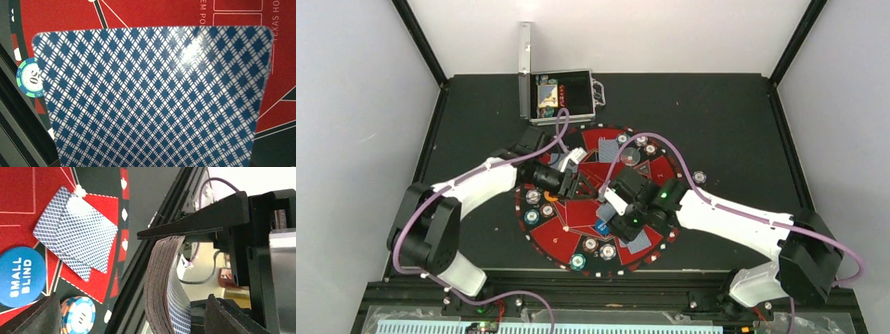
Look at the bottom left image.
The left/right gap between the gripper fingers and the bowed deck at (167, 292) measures 1.7cm right.
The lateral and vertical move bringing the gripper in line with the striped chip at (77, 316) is 5.5cm left and 10.5cm down.
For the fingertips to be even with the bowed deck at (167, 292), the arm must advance 2.3cm.
